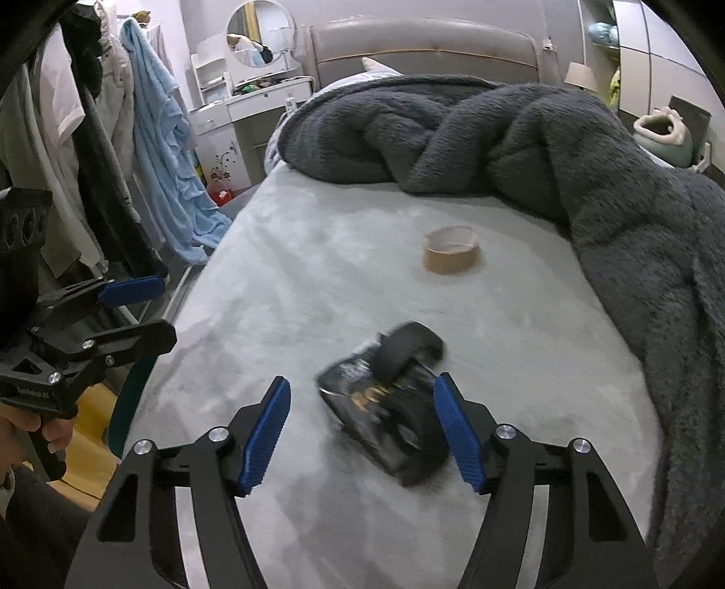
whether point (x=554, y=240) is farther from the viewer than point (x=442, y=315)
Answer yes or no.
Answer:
yes
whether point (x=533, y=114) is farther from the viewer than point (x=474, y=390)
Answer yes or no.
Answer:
yes
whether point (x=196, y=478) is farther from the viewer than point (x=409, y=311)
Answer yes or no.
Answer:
no
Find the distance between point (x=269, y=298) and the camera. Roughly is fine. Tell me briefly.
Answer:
I'd say 0.23 m.
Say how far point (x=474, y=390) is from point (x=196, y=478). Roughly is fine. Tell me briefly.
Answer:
Close to 0.15 m.
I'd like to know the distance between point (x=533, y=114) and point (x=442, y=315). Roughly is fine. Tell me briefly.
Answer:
approx 0.22 m
